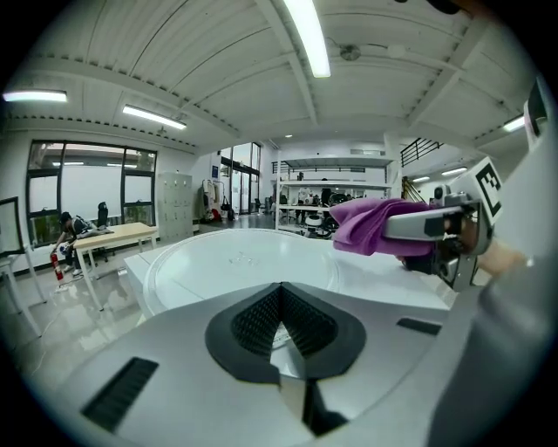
Check the photo: how much farther is the point at x=264, y=120 than the point at x=352, y=185?
[1] 0.6 m
[2] 1.3 m
[3] 2.0 m
[4] 0.9 m
Answer: 1
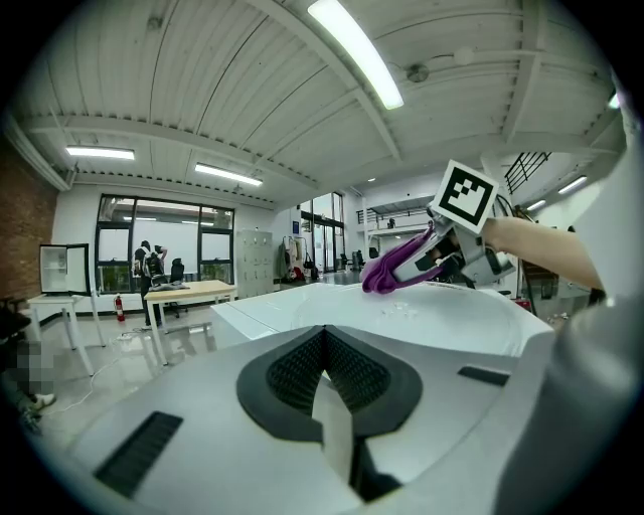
Check the photo: how much farther is the point at x=198, y=185 than the point at x=252, y=133?
[1] 1.2 m
[2] 0.7 m
[3] 2.0 m
Answer: 1
